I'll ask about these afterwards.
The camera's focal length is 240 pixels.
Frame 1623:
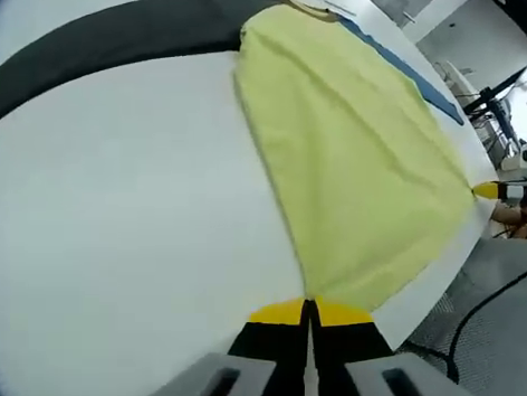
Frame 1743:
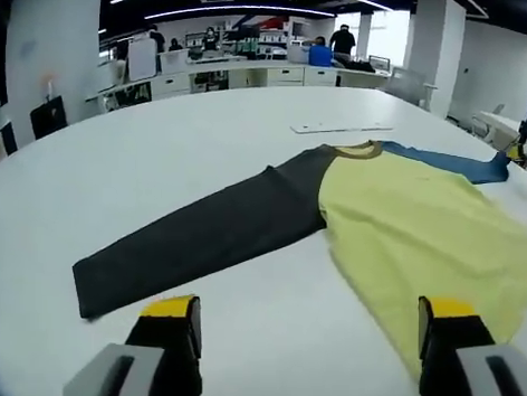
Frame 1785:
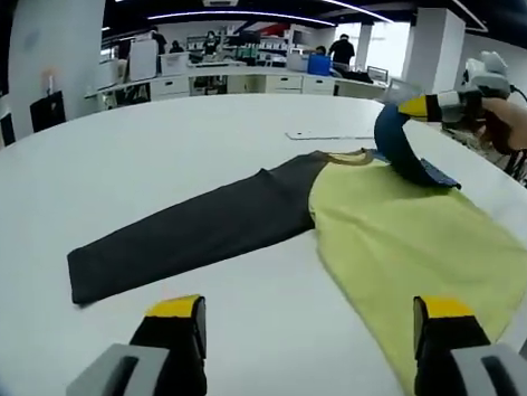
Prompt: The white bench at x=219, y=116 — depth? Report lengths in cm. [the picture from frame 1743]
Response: 63.2 cm, roughly.

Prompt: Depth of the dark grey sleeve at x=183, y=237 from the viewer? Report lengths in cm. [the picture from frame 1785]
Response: The depth is 26.4 cm.

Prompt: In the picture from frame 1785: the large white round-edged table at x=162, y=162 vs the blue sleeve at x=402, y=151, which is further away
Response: The large white round-edged table lies farther out.

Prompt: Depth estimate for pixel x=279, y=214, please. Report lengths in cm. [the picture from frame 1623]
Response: Looks like 14.0 cm.

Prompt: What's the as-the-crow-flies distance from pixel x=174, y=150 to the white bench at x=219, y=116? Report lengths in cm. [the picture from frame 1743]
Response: Roughly 22.3 cm.

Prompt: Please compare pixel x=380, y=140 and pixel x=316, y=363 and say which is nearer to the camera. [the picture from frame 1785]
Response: That would be pixel x=316, y=363.

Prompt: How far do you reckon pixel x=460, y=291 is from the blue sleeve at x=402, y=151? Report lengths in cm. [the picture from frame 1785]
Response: Somewhere around 23.0 cm.

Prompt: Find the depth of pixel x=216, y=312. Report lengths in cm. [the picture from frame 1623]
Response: The depth is 10.5 cm.

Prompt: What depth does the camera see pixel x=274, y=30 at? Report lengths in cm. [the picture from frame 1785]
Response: Approximately 558.5 cm.

